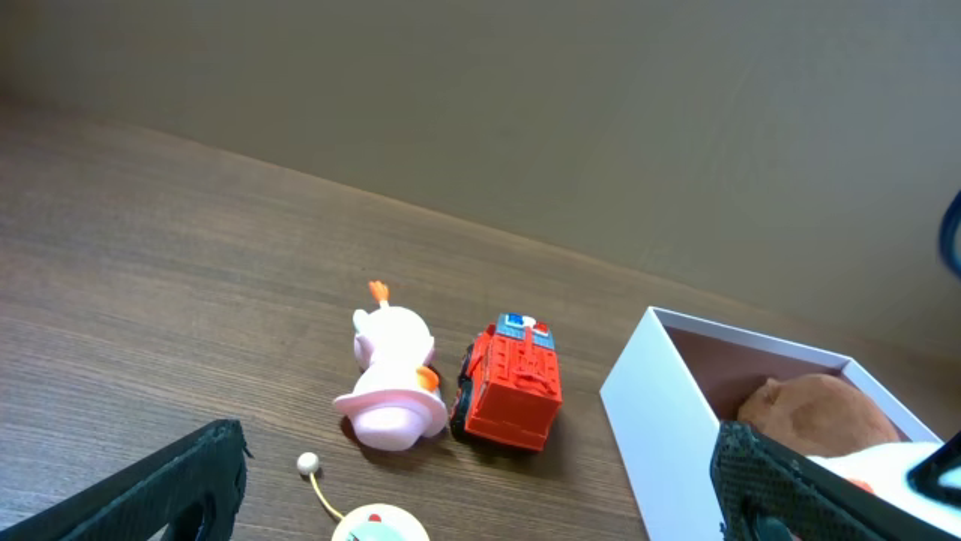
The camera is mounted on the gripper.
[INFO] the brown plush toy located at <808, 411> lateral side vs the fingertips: Right
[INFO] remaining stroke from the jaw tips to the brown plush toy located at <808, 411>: 20.0 cm
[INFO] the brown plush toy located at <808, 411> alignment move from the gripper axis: Right by 23.7 cm, down by 17.3 cm
